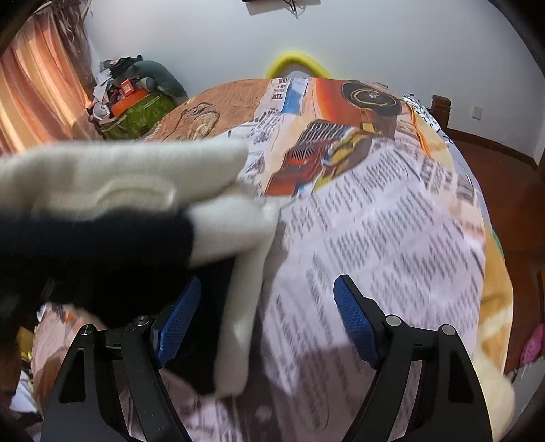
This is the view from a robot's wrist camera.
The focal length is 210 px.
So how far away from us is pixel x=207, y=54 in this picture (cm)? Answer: 103 cm
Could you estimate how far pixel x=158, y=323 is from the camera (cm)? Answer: 7 cm
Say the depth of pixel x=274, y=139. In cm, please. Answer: 28 cm
